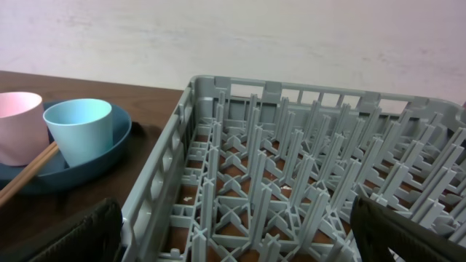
- Is the pink cup at column 23, row 126 further left than the gripper is?
- Yes.
- left or right to line up w/ the blue plate at column 57, row 177? Tell me briefly.
- Confirmed: left.
- The blue cup at column 73, row 126: left or right of the hand? Tell me briefly.
- That's left.
- Tell me how much farther the gripper must advance to line up with the blue cup at column 73, row 126. Tell me briefly.
- 17.6 centimeters more.
- I need the approach-axis distance from the fingertips to the blue plate at column 57, row 177. Tell me briefly.
- 14.5 centimeters ahead.
